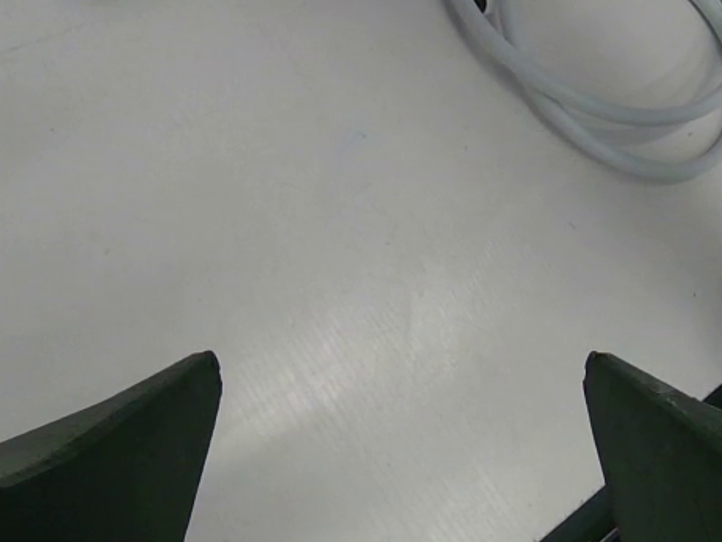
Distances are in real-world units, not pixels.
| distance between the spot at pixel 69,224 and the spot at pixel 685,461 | 36.3 centimeters |
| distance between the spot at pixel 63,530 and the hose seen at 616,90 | 50.6 centimeters |
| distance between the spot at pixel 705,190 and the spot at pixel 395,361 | 30.2 centimeters |
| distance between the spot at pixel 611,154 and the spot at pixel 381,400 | 25.2 centimeters |
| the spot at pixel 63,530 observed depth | 9.1 centimeters |
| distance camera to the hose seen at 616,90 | 49.2 centimeters |
